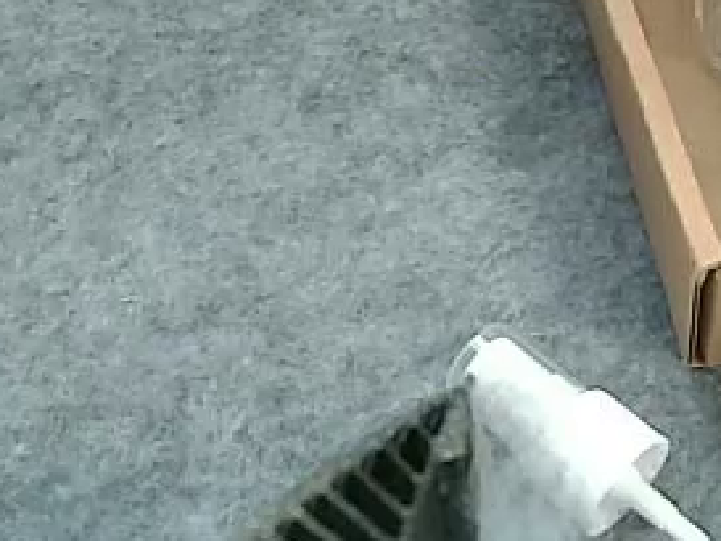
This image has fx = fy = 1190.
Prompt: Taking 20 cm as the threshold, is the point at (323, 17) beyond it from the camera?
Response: Yes

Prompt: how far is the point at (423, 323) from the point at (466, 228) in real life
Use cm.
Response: Roughly 2.4 cm

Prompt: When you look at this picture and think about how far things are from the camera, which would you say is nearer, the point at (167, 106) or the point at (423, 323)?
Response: The point at (423, 323)

